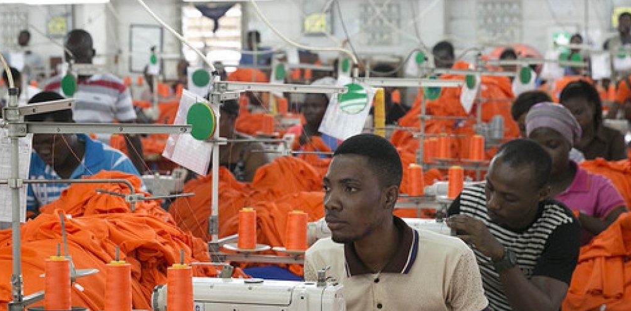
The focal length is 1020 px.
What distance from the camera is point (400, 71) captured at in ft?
49.8

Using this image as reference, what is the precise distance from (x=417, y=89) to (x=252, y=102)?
353 centimetres

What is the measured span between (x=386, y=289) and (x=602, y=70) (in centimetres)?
814

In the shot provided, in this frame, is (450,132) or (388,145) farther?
(450,132)

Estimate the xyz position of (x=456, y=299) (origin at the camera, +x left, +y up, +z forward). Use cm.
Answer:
(-38, -39, 276)

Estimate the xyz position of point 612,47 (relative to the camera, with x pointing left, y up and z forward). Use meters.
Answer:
(-3.49, 1.26, 12.11)

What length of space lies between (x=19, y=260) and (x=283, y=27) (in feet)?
49.7

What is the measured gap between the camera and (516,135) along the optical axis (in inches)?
320

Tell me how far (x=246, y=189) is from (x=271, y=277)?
4.10 ft

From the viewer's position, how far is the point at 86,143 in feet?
15.5

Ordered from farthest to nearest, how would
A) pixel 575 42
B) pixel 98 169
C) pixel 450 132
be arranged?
pixel 575 42
pixel 450 132
pixel 98 169

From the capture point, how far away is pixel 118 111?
765 centimetres

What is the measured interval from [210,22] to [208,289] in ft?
50.2

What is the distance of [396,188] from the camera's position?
2804 mm

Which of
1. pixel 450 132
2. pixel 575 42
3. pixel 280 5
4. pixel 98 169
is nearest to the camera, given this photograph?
pixel 98 169

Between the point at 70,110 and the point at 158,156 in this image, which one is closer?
the point at 70,110

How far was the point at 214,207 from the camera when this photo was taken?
3786 mm

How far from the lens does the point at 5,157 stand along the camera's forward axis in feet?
8.34

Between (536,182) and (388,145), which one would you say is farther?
(536,182)

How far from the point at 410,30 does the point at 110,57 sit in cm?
502

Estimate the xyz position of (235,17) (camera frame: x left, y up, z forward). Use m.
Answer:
(1.38, 2.39, 17.61)

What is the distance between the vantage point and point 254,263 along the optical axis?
14.4 ft

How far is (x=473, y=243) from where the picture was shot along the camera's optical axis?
3.35m
